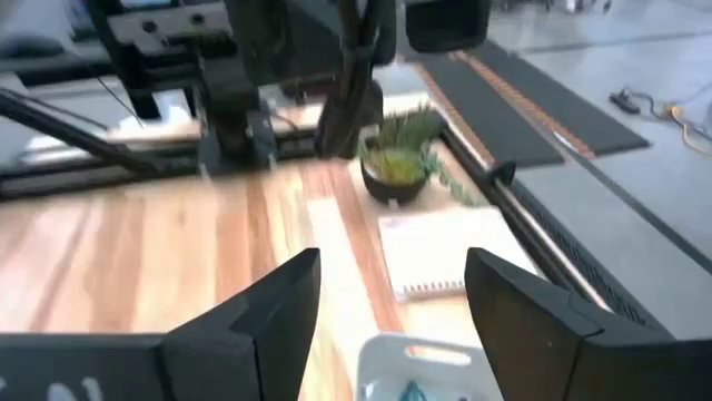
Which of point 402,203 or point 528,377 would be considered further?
point 402,203

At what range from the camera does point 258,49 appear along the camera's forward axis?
15.5 cm

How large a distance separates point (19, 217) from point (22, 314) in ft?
0.610

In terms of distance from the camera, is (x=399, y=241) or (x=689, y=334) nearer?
(x=399, y=241)

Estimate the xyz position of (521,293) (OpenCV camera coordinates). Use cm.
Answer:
(3.4, 1.9, 7.5)

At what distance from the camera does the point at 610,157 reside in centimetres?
211.5

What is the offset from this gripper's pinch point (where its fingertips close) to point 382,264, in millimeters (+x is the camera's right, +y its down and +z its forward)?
(17, 63, 359)

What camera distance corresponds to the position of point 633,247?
1607 mm

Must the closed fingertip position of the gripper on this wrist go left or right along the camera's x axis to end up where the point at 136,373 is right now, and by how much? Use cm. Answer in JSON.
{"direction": "left", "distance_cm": 3.2}

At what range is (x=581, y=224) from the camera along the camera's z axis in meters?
1.710

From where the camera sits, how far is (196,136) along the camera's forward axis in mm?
660

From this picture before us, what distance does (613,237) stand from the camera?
1.650 metres

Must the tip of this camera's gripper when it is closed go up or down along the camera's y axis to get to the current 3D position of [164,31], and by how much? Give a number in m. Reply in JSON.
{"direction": "up", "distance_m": 0.094}

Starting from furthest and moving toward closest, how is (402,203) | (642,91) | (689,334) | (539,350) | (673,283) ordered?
(642,91) > (673,283) > (689,334) > (402,203) > (539,350)

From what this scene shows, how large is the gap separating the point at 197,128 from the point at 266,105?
14.1 cm

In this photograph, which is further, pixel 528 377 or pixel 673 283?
pixel 673 283

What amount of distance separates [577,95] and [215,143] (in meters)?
2.886

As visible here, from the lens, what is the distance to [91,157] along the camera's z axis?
59.0 centimetres

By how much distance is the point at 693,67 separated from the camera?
3.054 meters

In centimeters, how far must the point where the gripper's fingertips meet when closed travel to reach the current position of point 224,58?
14.2

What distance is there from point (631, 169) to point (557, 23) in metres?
2.607

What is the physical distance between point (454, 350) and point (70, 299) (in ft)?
1.439

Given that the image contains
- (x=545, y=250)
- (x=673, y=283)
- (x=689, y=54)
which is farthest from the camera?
(x=689, y=54)

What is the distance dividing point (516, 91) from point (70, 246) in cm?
287.1

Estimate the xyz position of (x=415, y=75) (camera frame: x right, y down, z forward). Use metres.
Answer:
(0.438, -1.013, 2.879)

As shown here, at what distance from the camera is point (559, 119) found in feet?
7.952

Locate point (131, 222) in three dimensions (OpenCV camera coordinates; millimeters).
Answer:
(-328, 29, 512)
